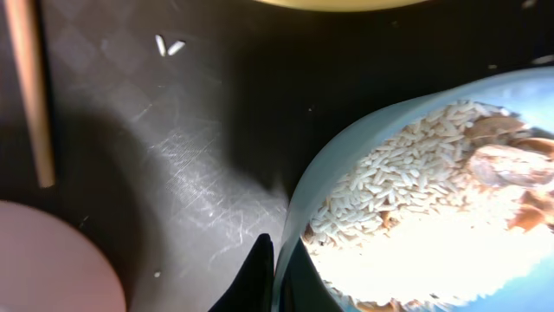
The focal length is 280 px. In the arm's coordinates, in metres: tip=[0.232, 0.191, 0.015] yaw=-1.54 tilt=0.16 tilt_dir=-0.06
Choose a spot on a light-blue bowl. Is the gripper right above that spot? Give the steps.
Light-blue bowl: at (518, 90)
Where the gripper would land: (273, 222)
Gap right in the picture ≈ 0.085 m
Gap up in the picture ≈ 0.054 m
Picture right, in the arm's axes = (cos(yaw), sin(yaw)) = (cos(-1.54), sin(-1.54)) = (0.031, -1.000)
Picture up, in the arm's axes = (-sin(yaw), cos(yaw)) = (1.000, 0.031)
Move = gap right · picture right + gap up · picture up = 0.085 · (0.031, -1.000) + 0.054 · (1.000, 0.031) = (0.057, -0.083) m
Goal = tip + move = (0.232, 0.191) + (0.057, -0.083) = (0.289, 0.108) m
Length of the move = √(0.057² + (-0.083)²) = 0.101 m
Lined up (within 0.02 m)? 0.101 ≥ 0.02, so no
